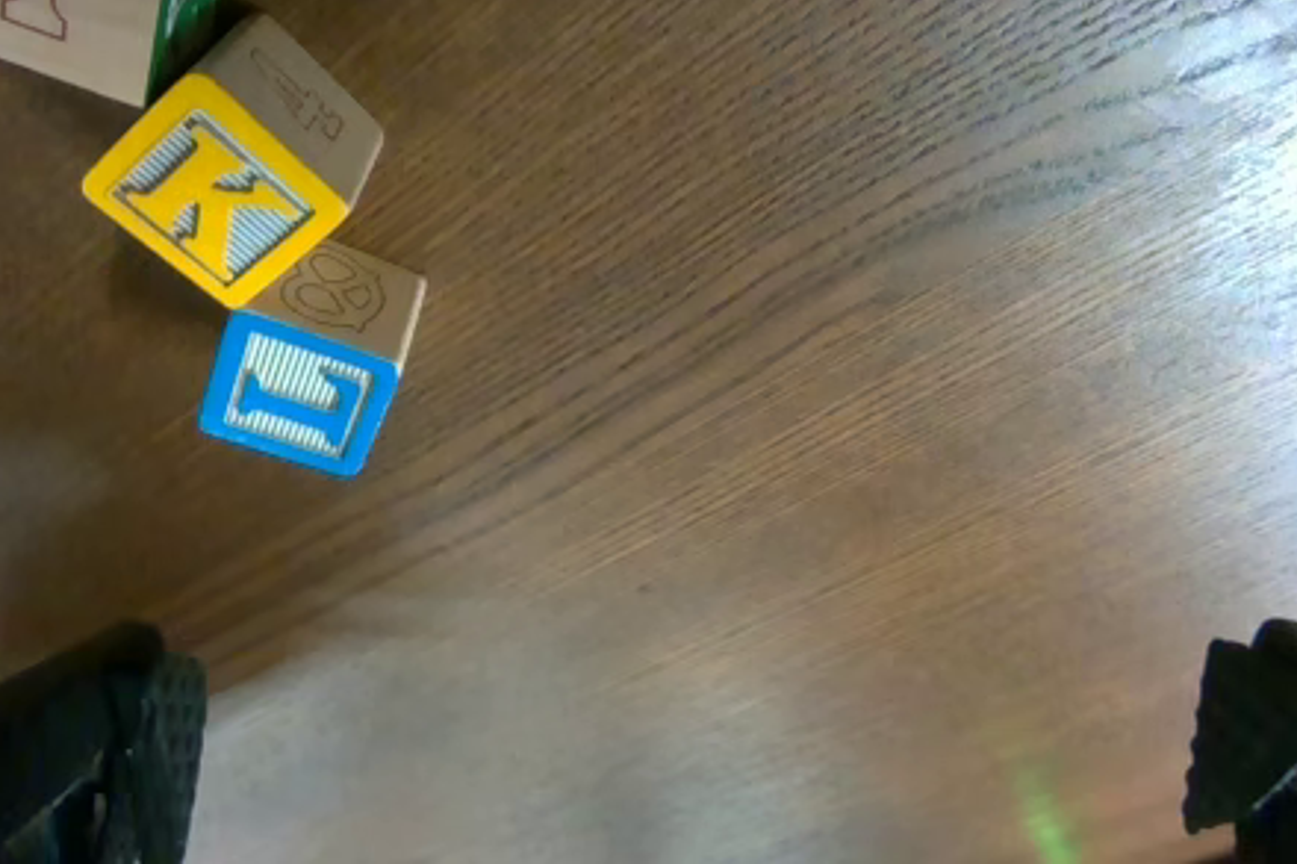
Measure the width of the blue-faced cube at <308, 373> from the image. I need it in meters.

Approximately 0.029 m

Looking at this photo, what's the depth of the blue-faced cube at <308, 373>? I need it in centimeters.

Approximately 16.7 cm

